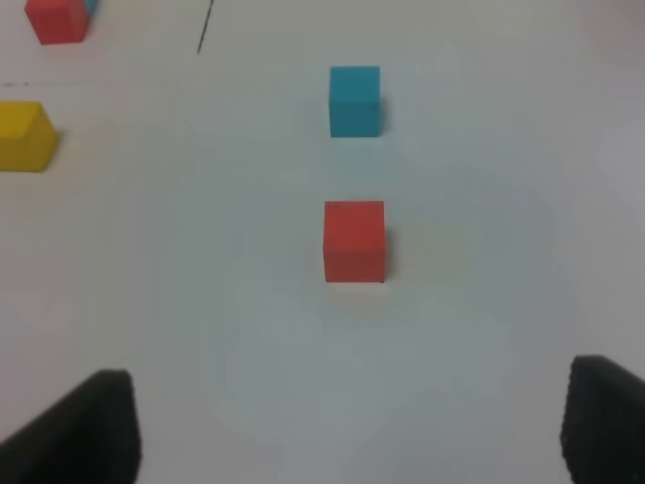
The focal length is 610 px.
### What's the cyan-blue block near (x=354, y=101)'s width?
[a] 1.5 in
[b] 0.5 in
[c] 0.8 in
[a]

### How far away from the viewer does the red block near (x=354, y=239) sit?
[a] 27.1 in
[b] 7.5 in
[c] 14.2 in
[c]

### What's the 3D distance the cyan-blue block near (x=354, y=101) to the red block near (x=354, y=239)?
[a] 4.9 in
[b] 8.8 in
[a]

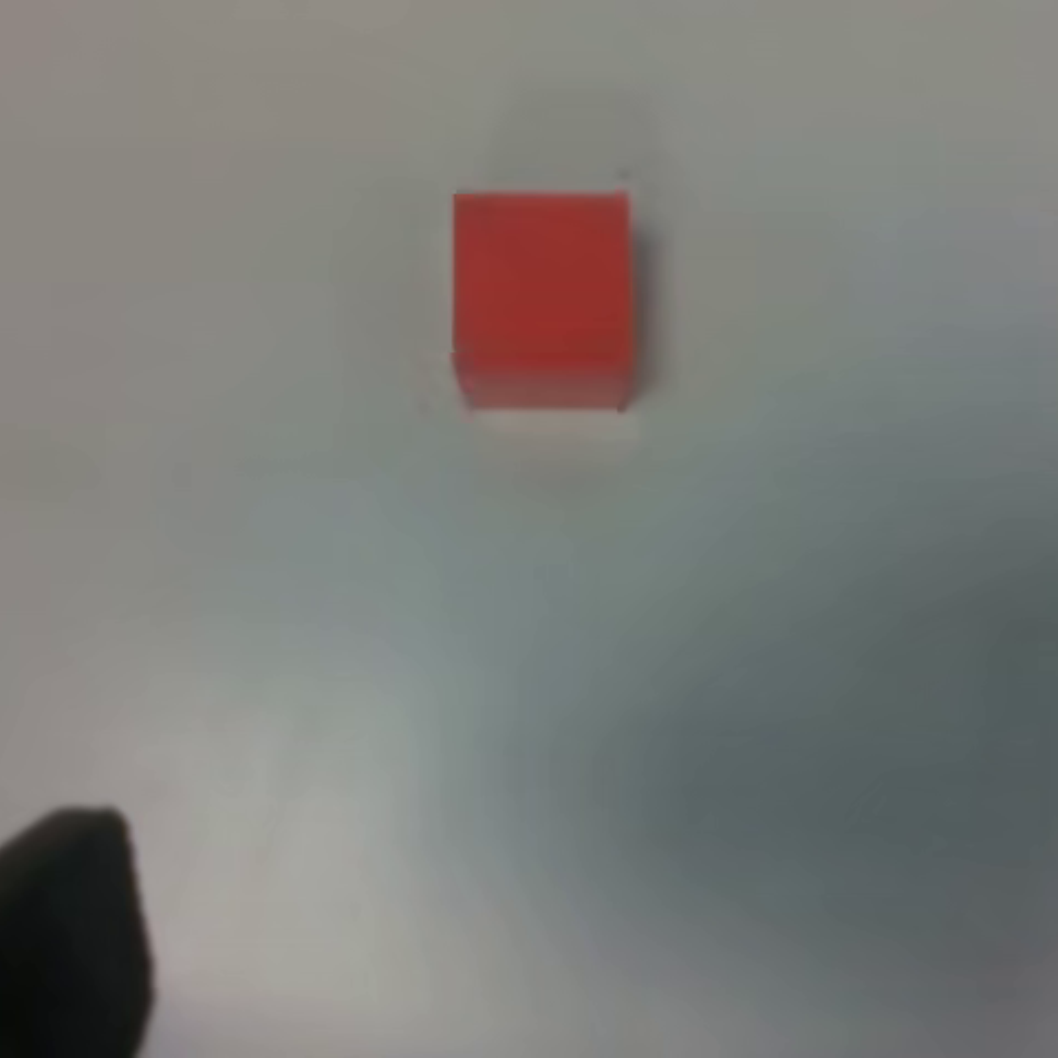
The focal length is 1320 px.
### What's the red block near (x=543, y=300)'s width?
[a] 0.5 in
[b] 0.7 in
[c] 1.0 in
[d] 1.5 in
[d]

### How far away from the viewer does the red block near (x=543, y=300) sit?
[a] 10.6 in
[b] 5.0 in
[a]

